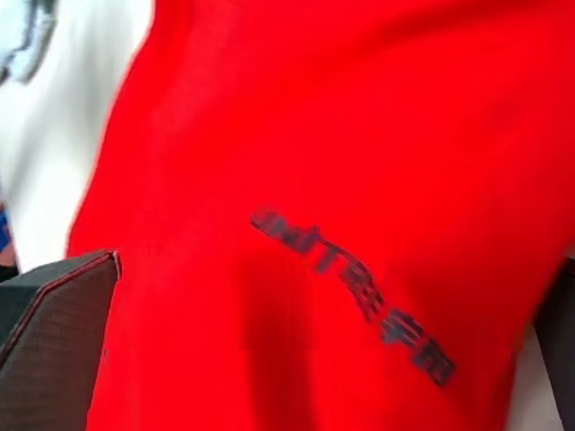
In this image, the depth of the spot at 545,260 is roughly 0.09 m.
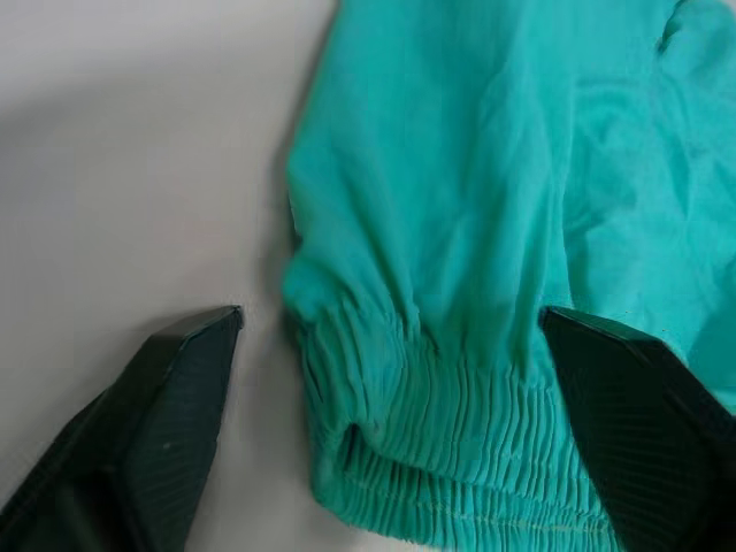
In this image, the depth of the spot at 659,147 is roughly 0.18 m.
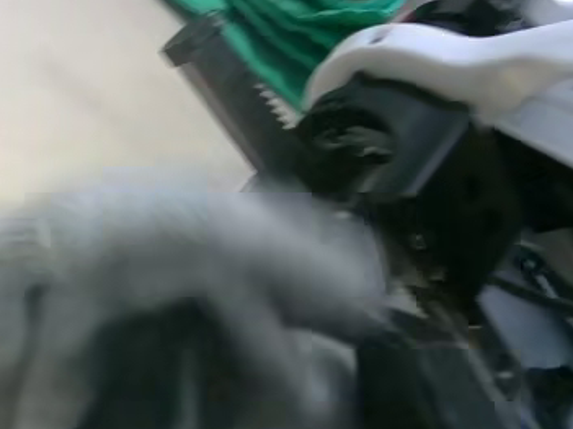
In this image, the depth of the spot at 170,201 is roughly 0.08 m.
